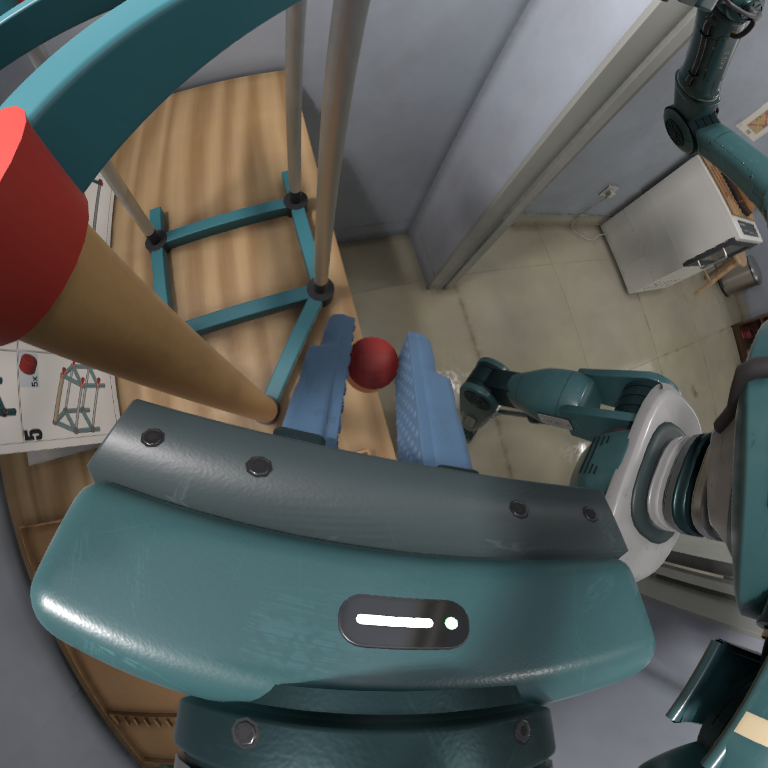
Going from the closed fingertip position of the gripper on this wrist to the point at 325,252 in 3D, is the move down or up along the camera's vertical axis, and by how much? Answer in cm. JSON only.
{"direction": "up", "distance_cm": 10.7}

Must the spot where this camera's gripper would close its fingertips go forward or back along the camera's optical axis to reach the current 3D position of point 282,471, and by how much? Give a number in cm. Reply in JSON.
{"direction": "back", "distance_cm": 9.3}

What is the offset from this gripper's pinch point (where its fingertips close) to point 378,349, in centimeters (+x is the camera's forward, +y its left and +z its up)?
(-0.7, -0.1, -0.3)

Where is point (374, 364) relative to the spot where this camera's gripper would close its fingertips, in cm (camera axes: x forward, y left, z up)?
(-0.8, 0.0, -0.9)

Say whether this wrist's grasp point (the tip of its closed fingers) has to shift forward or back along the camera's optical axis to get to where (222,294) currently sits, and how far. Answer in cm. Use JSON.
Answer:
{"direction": "forward", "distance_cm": 26.6}

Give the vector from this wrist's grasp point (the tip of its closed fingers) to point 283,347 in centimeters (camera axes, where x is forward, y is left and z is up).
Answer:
(27.2, 11.9, 2.7)

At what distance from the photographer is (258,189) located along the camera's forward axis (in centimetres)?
44.8

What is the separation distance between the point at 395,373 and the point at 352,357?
19 millimetres

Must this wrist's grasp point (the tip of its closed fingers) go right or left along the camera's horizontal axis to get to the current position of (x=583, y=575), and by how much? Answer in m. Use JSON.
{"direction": "right", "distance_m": 0.041}

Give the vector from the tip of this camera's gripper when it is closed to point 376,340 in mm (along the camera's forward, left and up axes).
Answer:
(-5, 0, 1)

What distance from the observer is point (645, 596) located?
1.773 ft

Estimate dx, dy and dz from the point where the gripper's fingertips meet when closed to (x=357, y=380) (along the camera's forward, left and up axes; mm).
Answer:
(-8, 7, -16)

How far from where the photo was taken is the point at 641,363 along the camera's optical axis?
156.1cm

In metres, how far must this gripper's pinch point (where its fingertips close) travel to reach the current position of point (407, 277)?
1.28

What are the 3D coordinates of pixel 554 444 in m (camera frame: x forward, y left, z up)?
(1.383, -0.719, -0.255)

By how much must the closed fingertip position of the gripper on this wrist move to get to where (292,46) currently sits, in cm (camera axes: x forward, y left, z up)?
(4.3, 7.1, 25.9)

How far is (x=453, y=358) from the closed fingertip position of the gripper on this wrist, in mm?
1230

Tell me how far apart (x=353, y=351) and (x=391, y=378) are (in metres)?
0.02

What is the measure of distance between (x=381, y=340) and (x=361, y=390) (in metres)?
0.02

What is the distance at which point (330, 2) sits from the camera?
0.37 metres
